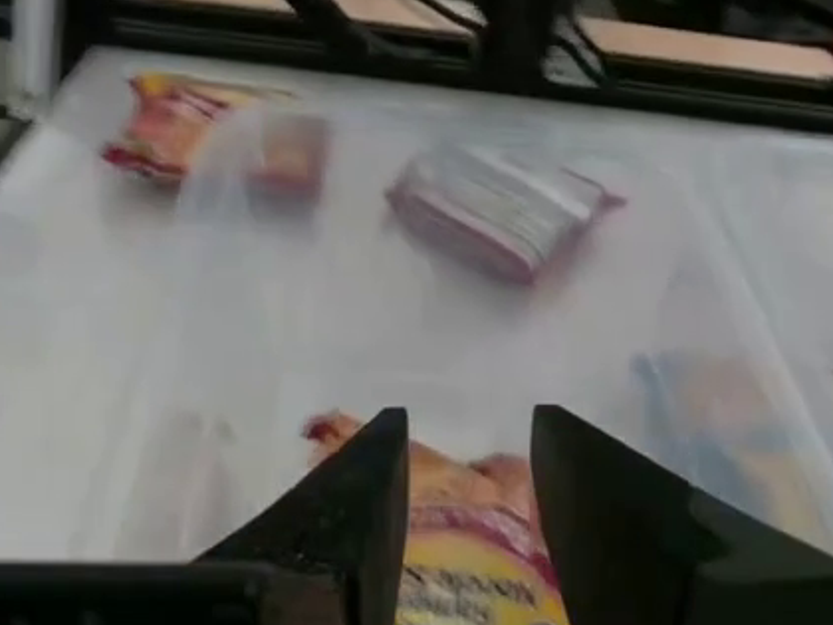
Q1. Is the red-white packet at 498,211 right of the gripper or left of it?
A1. Right

